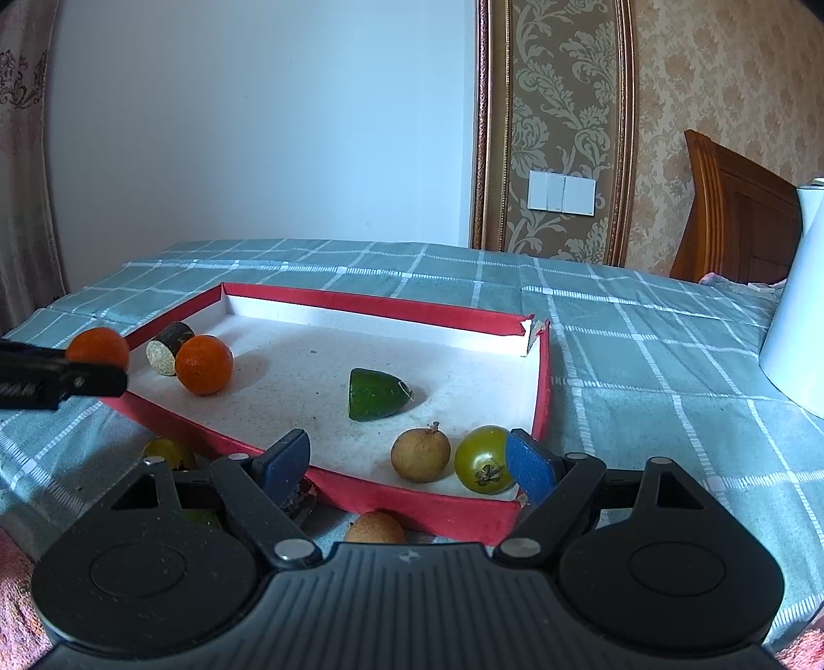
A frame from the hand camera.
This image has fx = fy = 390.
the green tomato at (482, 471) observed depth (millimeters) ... 169
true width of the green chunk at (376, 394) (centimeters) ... 3.9
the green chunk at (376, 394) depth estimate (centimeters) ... 22.7
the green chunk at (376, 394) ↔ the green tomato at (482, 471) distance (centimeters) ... 8.4
